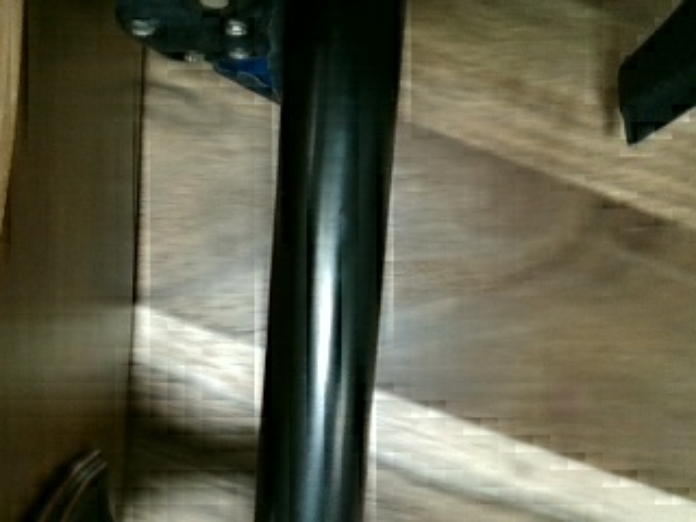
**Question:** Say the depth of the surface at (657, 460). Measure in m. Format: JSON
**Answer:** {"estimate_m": 0.203}

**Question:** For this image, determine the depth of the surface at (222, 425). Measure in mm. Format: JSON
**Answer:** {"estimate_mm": 194}

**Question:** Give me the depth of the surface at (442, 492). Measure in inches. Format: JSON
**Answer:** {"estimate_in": 7.9}

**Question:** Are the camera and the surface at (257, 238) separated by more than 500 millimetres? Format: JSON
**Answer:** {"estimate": false}

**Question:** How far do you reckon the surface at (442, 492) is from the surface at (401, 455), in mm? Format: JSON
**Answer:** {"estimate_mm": 17}

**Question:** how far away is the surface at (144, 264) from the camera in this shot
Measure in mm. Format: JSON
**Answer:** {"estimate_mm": 187}

